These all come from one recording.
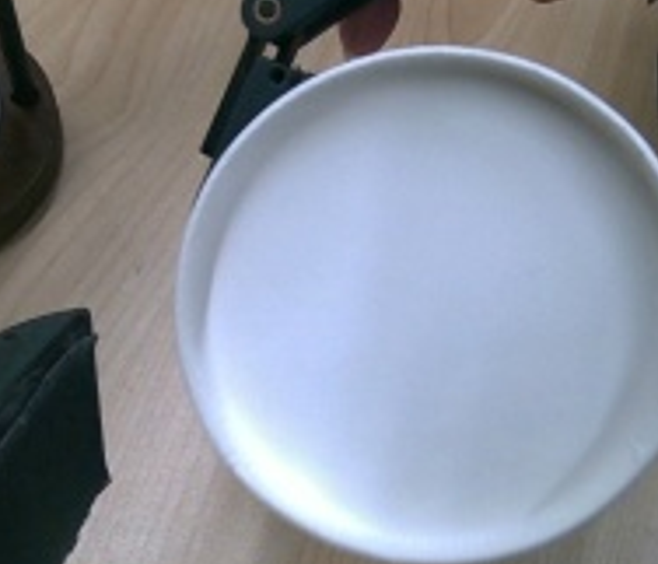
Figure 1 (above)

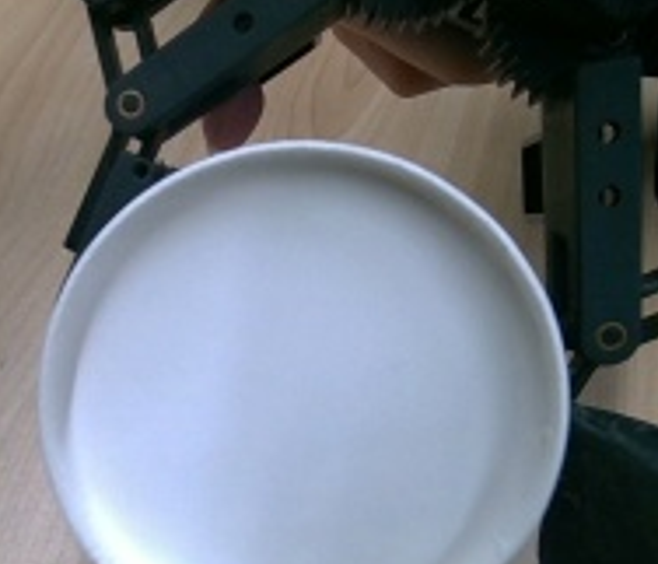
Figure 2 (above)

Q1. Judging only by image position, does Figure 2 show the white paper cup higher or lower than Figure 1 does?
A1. lower

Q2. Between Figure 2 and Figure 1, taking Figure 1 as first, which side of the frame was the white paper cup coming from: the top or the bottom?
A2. the top

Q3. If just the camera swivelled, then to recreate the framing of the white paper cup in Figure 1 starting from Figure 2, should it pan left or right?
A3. left

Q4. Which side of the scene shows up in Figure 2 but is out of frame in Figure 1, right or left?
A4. right

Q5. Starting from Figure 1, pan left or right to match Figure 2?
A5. right

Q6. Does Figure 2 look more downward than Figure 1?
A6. no

